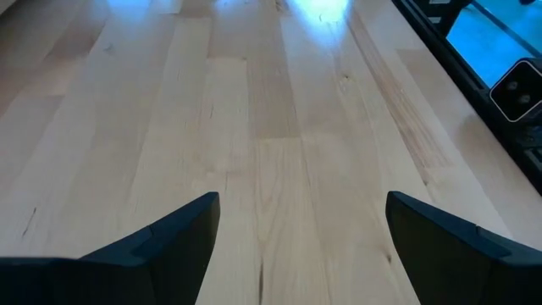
camera range gap point 89,13 over the table seen at 301,211: 6.8 inches.
point 294,47 or point 442,124 nearer camera: Point 442,124.
more distant: point 367,201 or point 429,102: Point 429,102.
point 389,241 camera distance: 7.7 inches.
3D dist point 294,47 to the table seen at 301,211: 8.8 inches.
Distance (point 88,163, point 89,13): 10.8 inches.
point 88,163 depth from viewpoint: 9.0 inches.
